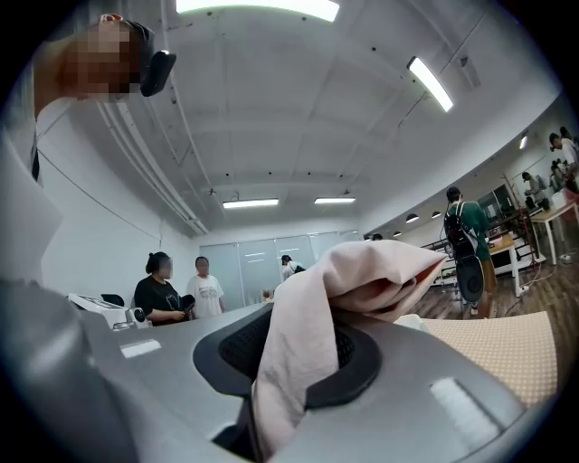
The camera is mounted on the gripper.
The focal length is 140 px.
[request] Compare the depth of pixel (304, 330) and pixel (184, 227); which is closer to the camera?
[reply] Pixel (304, 330)
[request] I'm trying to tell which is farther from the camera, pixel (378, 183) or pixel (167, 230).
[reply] Pixel (378, 183)
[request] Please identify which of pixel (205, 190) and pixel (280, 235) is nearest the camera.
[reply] Pixel (205, 190)
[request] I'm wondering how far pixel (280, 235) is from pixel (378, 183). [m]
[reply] Around 3.33 m
